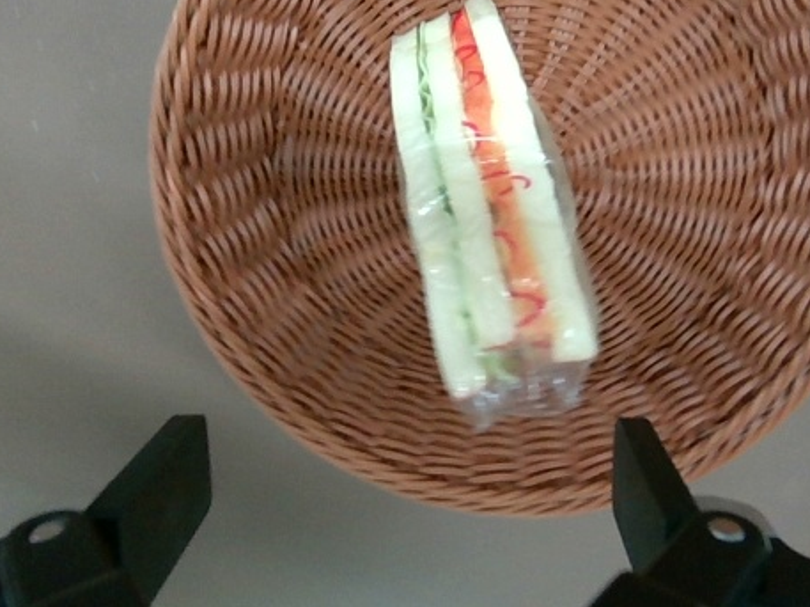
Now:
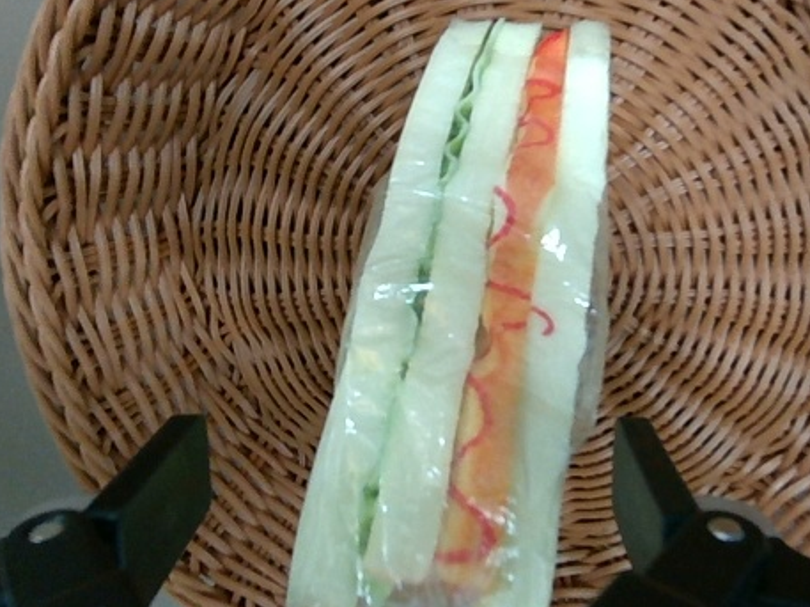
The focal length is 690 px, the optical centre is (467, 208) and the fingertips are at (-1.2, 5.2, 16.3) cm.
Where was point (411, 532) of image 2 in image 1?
[496, 320]
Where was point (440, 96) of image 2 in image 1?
[406, 87]
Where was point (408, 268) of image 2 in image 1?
[432, 192]
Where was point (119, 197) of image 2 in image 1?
[245, 257]
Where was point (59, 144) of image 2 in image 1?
[197, 237]
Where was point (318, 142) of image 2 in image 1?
[349, 159]
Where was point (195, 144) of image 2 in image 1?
[273, 201]
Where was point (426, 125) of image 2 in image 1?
[405, 108]
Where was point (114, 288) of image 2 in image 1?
[270, 317]
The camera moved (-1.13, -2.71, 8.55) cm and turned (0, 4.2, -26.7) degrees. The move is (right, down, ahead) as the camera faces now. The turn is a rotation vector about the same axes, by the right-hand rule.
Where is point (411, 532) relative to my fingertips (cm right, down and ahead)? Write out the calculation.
In image 1: (496, 320)
Lens distortion: small
Without the rotation = (496, 320) rotated by (0, -4.2, 26.7) degrees = (394, 310)
Shift in y = 310 − 532 = -222 px
Pixels from centre = 310 − 208 = 102 px
Depth = (focal length × move down − pixels from centre × move ahead) ÷ shift = (690 × (-2.71) − 102 × 8.55) ÷ (-222) = (-1869.9 − 872.1) ÷ (-222) = -2742 ÷ (-222) = 12.4 cm
Right of the camera = (x − centre x) × depth ÷ focal length = (411 − 467) × 12.4 ÷ 690 = -1.0 cm
Down from the camera = (y − centre y) × depth ÷ focal length = (532 − 208) × 12.4 ÷ 690 = 5.8 cm
From the fingertips = (right, down, depth) − fingertips = (-1.0, 5.8, 12.4) − (-1.2, 5.2, 16.3) = (0.2, 0.6, -3.9) cm
If I closed now, would that point be between the fingertips? maybe
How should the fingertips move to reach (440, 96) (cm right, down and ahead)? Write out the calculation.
In image 1: (406, 87)
Lens distortion: small
Without the rotation = (406, 87) rotated by (0, -4.2, 26.7) degrees = (418, 60)
Shift in y = 60 − 96 = -36 px
Pixels from centre = 60 − 208 = -148 px
Depth = (focal length × move down − pixels from centre × move ahead) ÷ shift = (690 × (-2.71) − (-148) × 8.55) ÷ (-36) = (-1869.9 − (-1265.4)) ÷ (-36) = -604.5 ÷ (-36) = 16.8 cm
Right of the camera = (x − centre x) × depth ÷ focal length = (440 − 467) × 16.8 ÷ 690 = -0.7 cm
Down from the camera = (y − centre y) × depth ÷ focal length = (96 − 208) × 16.8 ÷ 690 = -2.7 cm
From the fingertips = (right, down, depth) − fingertips = (-0.7, -2.7, 16.8) − (-1.2, 5.2, 16.3) = (0.5, -7.9, 0.5) cm
If I closed now, would that point be between the fingertips? no
